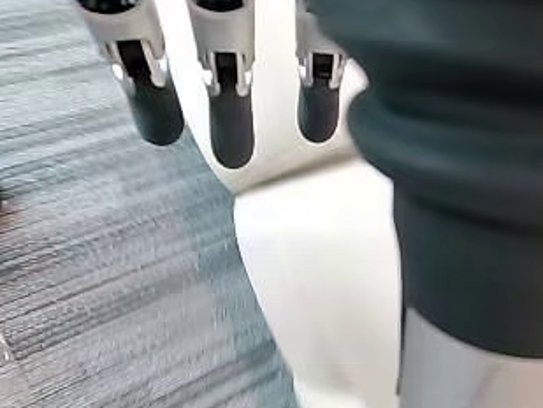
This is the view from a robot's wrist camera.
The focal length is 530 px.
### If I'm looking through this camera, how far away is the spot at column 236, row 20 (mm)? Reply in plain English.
The camera sees the spot at column 236, row 20 at a depth of 140 mm.

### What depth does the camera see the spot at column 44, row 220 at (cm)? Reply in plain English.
The spot at column 44, row 220 is at a depth of 57.7 cm.

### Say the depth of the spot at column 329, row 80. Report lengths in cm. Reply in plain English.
Along the camera's viewing axis, the spot at column 329, row 80 is 16.6 cm out.

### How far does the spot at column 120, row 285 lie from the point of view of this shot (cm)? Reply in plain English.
Measured from the camera, the spot at column 120, row 285 is 59.7 cm away.

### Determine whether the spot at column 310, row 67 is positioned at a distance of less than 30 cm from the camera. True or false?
true

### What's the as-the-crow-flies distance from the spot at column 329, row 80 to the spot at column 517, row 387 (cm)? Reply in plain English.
The distance of the spot at column 329, row 80 from the spot at column 517, row 387 is about 12.1 cm.

